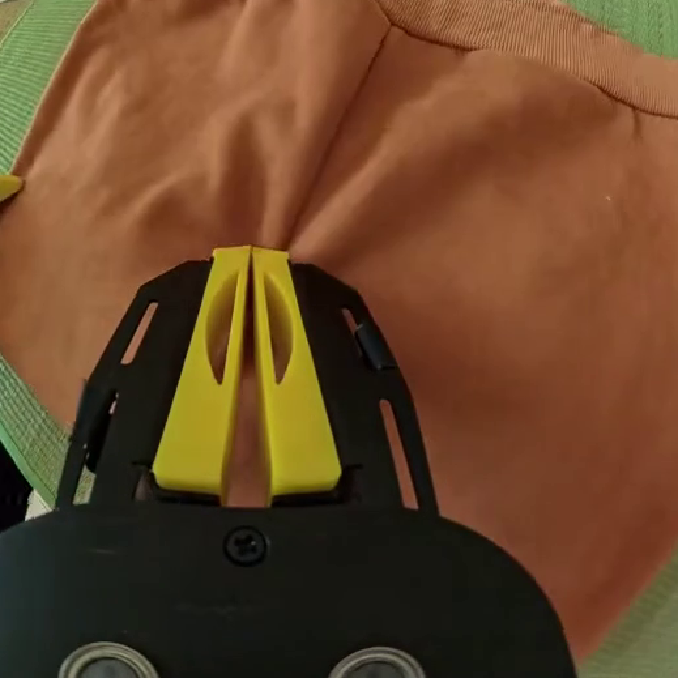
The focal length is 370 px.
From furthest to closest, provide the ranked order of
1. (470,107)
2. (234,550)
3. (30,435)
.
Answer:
1. (30,435)
2. (470,107)
3. (234,550)

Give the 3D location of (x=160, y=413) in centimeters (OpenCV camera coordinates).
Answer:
(-3.5, 1.6, 6.8)

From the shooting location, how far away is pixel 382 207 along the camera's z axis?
6.34 inches

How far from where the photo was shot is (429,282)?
0.535ft

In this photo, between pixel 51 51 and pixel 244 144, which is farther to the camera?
pixel 51 51

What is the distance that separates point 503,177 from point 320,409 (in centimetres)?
14.8

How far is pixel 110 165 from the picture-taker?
0.191 meters

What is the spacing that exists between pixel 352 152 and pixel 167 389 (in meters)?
0.151

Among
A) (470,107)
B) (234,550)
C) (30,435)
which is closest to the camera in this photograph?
(234,550)

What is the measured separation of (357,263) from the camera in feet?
0.549

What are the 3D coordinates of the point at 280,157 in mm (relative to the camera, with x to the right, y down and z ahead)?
(-28, -93, 171)

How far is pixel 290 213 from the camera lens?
172 millimetres

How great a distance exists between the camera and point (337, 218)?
0.535 feet

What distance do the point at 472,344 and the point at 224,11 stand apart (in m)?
0.274

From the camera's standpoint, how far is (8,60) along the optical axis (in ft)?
0.846

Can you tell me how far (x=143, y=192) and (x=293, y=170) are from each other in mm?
98

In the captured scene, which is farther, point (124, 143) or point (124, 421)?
point (124, 143)

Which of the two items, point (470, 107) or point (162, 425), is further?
point (470, 107)

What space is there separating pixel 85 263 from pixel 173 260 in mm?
69

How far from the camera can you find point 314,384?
0.081 meters

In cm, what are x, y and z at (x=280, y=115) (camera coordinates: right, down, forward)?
(-2.8, -12.0, 17.2)

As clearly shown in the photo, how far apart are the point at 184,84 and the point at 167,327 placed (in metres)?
0.207

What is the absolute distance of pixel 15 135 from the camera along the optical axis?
251 mm
